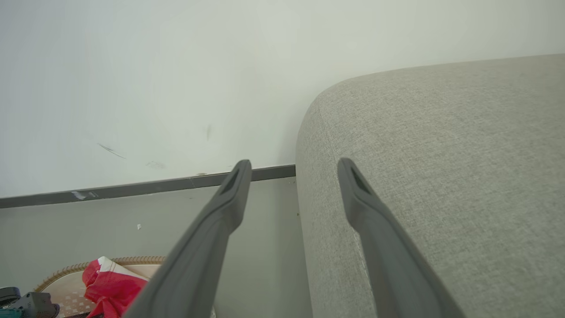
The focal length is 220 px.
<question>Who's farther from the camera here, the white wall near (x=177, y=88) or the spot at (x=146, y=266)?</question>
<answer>The white wall near (x=177, y=88).</answer>
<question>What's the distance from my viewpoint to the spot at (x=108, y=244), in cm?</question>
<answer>52.9 cm.</answer>
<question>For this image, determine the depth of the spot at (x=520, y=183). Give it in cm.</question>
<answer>13.3 cm.</answer>
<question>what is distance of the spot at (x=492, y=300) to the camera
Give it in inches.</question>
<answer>4.0 in.</answer>
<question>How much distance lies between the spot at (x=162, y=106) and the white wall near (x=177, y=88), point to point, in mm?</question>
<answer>57 mm.</answer>
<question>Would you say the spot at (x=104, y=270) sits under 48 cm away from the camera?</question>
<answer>Yes.</answer>
